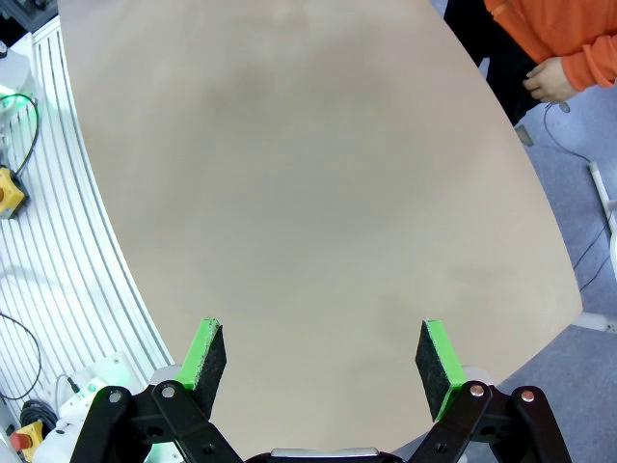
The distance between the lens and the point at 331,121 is 45.6 cm.
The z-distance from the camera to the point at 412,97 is 46.5 cm.
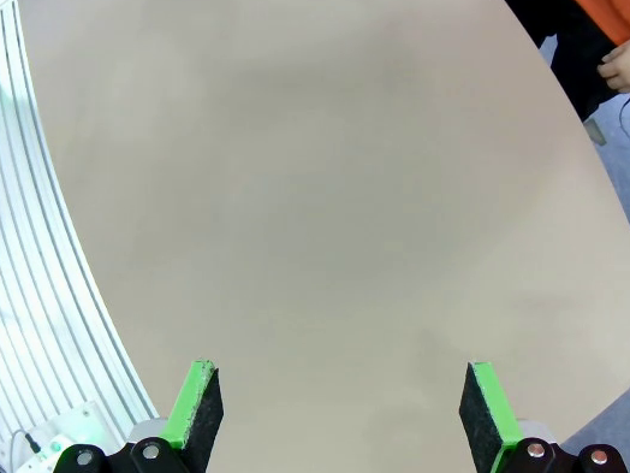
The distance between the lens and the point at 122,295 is 43.6 cm.
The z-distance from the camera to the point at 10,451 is 53.8 cm.
